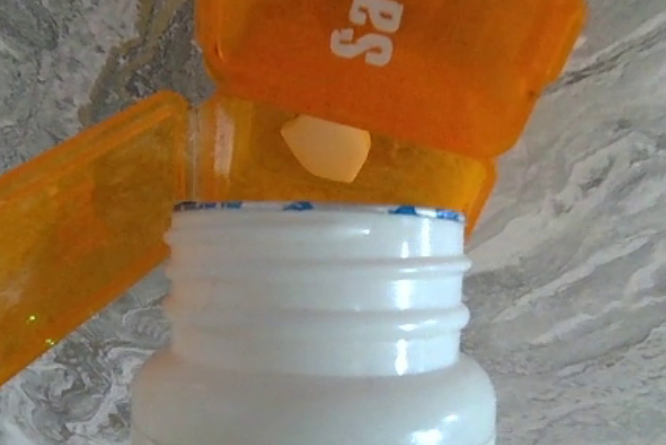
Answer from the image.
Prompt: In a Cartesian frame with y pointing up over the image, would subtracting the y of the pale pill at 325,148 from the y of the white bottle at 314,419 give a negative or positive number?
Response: Negative.

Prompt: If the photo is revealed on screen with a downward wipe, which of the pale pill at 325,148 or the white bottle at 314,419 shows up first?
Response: The pale pill.

